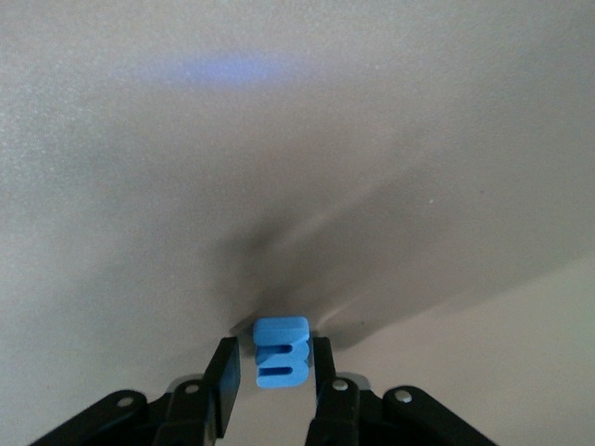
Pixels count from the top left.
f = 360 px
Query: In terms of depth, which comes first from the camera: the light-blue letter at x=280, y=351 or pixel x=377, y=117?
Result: Pixel x=377, y=117 is closer.
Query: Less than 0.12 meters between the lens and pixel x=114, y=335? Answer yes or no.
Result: no
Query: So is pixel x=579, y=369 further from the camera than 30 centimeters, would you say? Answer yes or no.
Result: no
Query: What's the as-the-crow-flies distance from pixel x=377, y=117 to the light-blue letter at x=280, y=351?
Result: Roughly 10.0 centimeters in a straight line.
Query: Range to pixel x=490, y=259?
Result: I'd say 14.9 centimeters.
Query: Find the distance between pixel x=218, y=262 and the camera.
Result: Maybe 14.0 centimeters.
